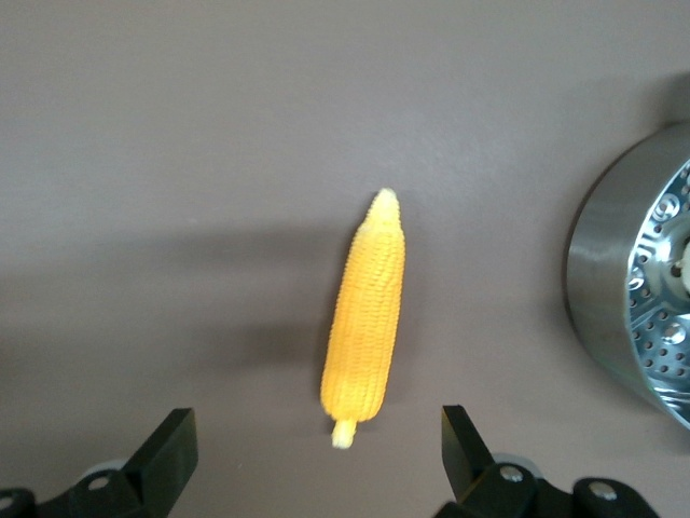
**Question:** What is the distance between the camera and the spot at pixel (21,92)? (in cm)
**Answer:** About 31.6 centimetres.

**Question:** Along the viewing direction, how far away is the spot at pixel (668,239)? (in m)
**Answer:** About 0.314 metres.

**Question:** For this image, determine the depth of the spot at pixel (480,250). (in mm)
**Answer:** About 336 millimetres.

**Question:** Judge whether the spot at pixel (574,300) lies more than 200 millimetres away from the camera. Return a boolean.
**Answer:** True

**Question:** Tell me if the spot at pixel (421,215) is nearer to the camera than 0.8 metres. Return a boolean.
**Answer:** True

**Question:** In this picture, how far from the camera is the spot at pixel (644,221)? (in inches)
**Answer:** About 9.9 inches.

